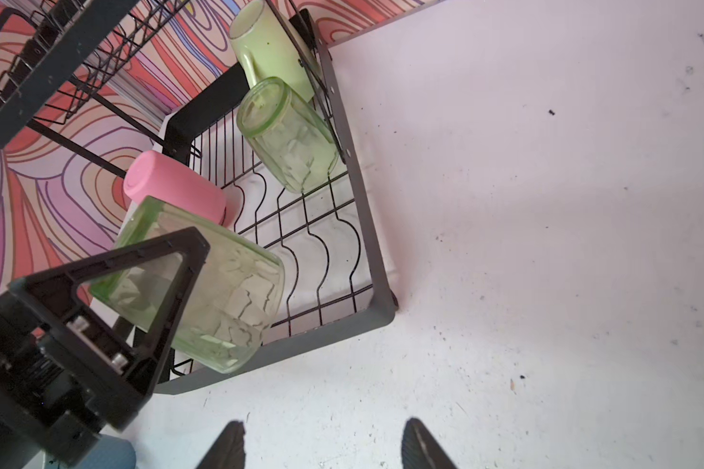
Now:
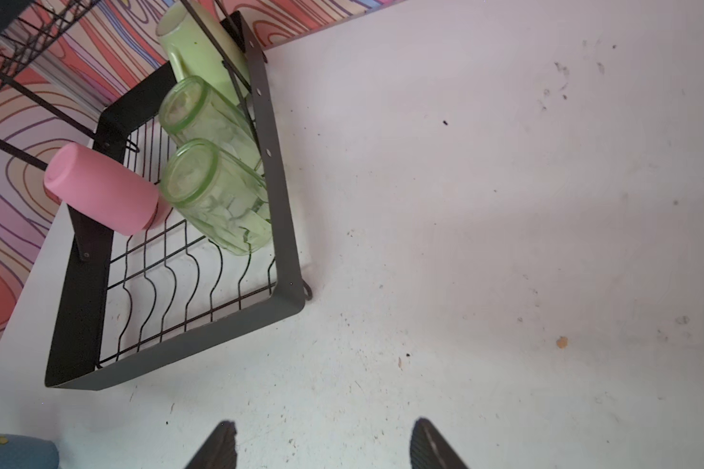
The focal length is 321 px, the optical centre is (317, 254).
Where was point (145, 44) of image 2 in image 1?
[207, 51]
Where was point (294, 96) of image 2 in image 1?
[364, 93]
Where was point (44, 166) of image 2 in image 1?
[122, 173]
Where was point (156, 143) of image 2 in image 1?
[221, 147]
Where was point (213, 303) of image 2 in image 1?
[290, 310]
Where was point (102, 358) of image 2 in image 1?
[176, 363]
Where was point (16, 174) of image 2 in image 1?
[89, 182]
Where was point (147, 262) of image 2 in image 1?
hidden
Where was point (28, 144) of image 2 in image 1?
[102, 152]
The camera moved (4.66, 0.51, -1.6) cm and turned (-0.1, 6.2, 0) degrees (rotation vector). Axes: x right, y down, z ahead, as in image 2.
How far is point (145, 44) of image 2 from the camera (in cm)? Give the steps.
In image 1: (207, 51)
Lens distortion: small, but non-square pixels can throw off triangulation
Depth by eye ≈ 58.7 cm
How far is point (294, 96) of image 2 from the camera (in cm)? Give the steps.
In image 1: (364, 93)
Lens distortion: small, but non-square pixels can throw off triangulation
Depth by eye ≈ 43.3 cm
